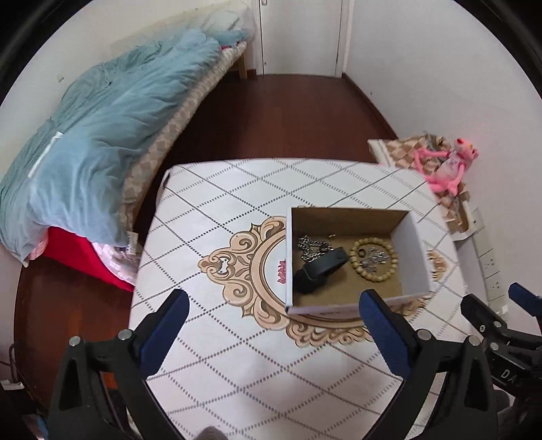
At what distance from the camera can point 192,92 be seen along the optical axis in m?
0.639

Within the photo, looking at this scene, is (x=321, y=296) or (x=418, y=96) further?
(x=418, y=96)

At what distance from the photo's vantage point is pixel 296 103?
1.398 metres

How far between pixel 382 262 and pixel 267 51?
90.47 inches

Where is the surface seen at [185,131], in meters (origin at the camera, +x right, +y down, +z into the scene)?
(-0.607, -0.690, 1.241)

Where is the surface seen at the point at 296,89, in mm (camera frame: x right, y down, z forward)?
(220, -1279, 1564)

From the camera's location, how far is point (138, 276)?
282mm

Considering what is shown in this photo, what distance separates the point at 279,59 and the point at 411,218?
2.275 m

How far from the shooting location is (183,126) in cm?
59.8

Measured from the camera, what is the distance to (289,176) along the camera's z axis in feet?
1.233

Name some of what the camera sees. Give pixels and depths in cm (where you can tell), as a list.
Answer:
- white tablecloth [237,355]: 22.9 cm
- blue quilt [85,135]
- wooden bead bracelet [374,275]
- black band [320,269]
- small black ring [361,252]
- open white cardboard box [415,249]: 23.4 cm

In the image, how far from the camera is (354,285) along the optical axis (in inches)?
10.63

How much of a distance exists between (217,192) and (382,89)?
150.0 centimetres

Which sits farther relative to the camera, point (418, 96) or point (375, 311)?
point (418, 96)

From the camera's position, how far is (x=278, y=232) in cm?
31.8

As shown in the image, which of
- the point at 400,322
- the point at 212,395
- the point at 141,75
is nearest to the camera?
the point at 400,322

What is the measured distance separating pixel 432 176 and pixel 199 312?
924 millimetres

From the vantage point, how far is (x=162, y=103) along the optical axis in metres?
0.454
